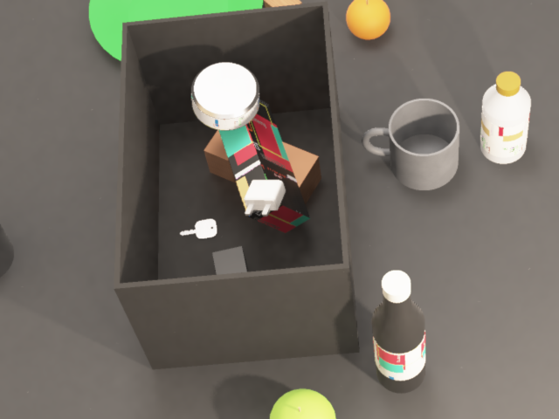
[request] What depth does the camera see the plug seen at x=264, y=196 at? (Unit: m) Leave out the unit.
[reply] 1.47
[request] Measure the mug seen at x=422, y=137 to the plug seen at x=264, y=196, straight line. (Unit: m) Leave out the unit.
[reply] 0.31
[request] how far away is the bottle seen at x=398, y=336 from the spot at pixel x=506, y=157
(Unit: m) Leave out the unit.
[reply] 0.38
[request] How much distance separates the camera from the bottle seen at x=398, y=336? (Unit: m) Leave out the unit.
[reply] 1.36
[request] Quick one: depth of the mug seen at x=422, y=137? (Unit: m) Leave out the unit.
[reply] 1.67
